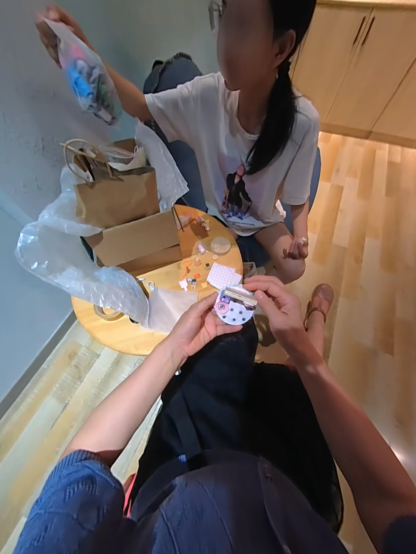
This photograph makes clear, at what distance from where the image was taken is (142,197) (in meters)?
0.430

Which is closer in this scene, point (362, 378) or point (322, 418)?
point (322, 418)

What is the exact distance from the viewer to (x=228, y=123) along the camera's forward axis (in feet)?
2.090

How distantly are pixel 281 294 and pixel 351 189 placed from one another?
5.174 ft

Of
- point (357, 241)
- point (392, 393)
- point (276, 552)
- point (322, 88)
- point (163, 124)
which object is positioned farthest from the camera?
point (322, 88)

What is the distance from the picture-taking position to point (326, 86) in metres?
1.503

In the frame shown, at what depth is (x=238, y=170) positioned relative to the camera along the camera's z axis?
708 mm

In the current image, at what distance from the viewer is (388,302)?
105.4cm

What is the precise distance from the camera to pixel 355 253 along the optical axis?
123.1cm

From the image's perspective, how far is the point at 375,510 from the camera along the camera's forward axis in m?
0.259

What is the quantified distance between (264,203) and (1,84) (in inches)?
30.69

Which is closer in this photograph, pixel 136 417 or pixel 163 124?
pixel 136 417

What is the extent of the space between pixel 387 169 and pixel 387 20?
0.831m

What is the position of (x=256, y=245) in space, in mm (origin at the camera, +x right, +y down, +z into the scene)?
(252, -161, 1035)

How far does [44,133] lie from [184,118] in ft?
1.352

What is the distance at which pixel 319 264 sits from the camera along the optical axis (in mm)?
1255

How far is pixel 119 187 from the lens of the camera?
40.0 centimetres

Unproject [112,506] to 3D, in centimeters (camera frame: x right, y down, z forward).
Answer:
(-10.7, 25.6, 22.2)

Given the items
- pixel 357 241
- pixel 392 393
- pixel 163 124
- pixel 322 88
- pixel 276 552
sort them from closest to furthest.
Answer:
pixel 276 552 < pixel 163 124 < pixel 392 393 < pixel 357 241 < pixel 322 88

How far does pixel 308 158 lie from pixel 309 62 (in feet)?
4.905

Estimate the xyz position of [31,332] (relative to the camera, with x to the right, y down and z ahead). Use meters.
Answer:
(-0.787, 0.249, 0.891)

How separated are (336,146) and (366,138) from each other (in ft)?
0.850

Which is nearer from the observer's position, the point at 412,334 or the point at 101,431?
the point at 101,431
